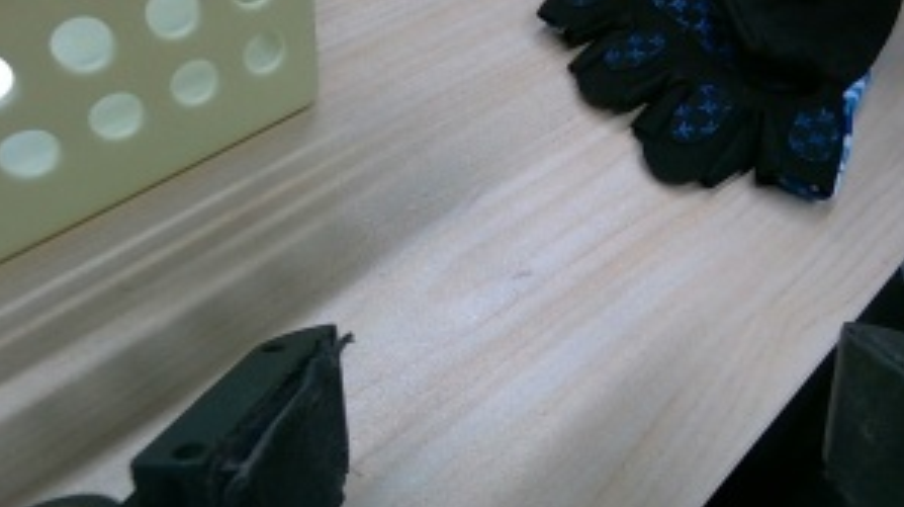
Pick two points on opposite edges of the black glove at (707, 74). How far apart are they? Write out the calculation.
Physical size ≈ 8.3 cm
Endpoints: (571, 74), (869, 74)
Size in the image = 869 − 571 = 298 px
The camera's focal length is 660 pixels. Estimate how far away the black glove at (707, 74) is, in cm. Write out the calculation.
Depth = focal length × physical size / size in the image = 660 × 8.3 / 298 = 18.4 cm
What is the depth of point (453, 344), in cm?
13.1
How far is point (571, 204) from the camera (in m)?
0.155
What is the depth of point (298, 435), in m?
0.077
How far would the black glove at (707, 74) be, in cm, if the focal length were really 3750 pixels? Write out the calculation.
Depth = focal length × physical size / size in the image = 3750 × 8.3 / 298 = 104.4 cm
